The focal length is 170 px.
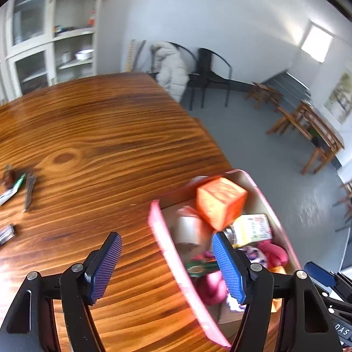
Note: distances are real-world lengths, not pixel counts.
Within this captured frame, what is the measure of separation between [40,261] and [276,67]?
14.478 ft

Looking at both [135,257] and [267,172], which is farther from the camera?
[267,172]

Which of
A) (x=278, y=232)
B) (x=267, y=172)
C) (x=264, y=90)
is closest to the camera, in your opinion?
(x=278, y=232)

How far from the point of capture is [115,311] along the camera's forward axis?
15.3 centimetres

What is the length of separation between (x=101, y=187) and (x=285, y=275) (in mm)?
269

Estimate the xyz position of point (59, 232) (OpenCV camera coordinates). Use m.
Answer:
(-0.173, 0.081, 0.193)

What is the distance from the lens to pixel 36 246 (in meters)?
0.167

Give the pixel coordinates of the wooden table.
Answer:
[99,130]

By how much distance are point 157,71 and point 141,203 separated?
66.99 inches

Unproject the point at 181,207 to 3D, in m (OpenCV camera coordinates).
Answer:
(0.008, 0.050, 0.265)

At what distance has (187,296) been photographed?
0.581 feet

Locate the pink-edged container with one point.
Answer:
[178, 270]

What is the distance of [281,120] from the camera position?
75.20 inches

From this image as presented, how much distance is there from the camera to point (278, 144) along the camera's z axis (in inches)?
81.81

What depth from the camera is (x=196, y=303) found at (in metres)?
0.147

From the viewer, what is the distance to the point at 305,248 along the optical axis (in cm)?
116.8

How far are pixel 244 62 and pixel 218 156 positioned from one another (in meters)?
3.004

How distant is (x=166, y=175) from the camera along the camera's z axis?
304 mm

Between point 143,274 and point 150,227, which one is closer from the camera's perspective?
point 143,274
